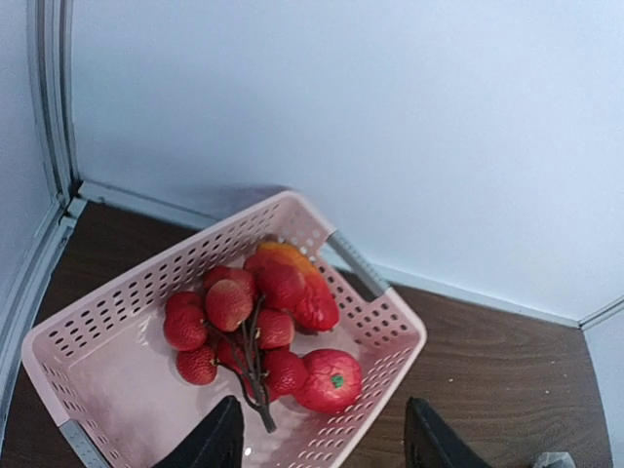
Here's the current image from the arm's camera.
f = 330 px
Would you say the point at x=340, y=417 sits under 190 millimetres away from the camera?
No
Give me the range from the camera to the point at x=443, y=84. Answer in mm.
260 millimetres
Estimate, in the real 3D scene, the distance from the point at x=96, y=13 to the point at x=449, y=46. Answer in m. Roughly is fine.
0.31 metres
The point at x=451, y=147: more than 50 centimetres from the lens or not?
No
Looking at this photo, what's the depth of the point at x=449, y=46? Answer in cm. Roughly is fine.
23 centimetres
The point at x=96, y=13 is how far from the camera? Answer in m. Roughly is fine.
0.19 metres
